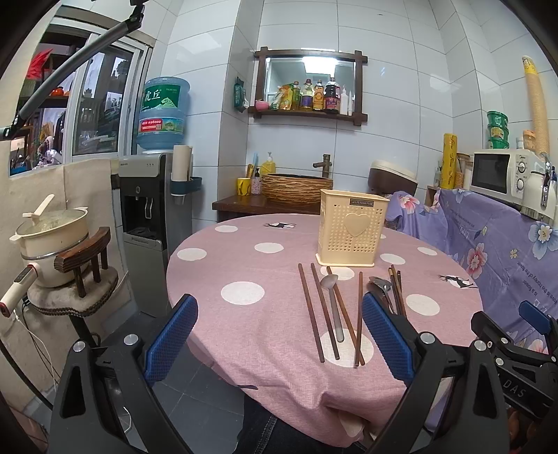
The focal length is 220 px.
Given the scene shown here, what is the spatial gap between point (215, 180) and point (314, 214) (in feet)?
1.805

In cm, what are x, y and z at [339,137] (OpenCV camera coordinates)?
(38.6, -62.5, 123.8)

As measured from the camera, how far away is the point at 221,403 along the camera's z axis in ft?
2.216

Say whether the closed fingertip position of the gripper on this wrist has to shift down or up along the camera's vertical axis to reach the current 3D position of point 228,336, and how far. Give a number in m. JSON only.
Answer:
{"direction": "down", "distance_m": 0.092}

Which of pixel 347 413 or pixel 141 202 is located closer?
pixel 347 413

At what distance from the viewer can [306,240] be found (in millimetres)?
591

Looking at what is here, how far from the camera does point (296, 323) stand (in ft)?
0.892

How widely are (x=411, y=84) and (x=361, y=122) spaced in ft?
1.768

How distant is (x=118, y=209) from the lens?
0.900 m

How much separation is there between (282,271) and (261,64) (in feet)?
4.726

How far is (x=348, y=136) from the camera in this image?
122.6cm

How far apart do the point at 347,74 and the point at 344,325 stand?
1496 millimetres

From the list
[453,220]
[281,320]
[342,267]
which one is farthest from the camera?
[453,220]

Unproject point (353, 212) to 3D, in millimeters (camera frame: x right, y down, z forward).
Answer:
(147, -43, 408)

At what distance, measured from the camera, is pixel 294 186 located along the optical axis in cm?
96.6

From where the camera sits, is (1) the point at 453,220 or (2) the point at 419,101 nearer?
(1) the point at 453,220

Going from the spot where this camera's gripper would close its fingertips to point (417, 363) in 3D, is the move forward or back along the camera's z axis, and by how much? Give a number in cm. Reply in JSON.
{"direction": "back", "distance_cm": 7.5}

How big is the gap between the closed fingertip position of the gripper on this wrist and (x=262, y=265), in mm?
308

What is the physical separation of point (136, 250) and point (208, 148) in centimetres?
66.2

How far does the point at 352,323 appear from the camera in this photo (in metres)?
0.273

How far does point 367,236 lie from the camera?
42.6cm

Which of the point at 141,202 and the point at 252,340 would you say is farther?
the point at 141,202

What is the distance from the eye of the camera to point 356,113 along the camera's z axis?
1.126m

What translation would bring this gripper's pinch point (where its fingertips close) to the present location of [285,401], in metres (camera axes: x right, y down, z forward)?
(0.006, 0.137, 0.041)

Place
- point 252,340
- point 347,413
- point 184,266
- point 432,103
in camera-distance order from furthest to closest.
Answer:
point 432,103 → point 184,266 → point 252,340 → point 347,413

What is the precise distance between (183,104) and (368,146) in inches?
44.39

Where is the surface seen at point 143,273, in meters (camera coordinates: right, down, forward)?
(-0.752, 0.217, 0.993)
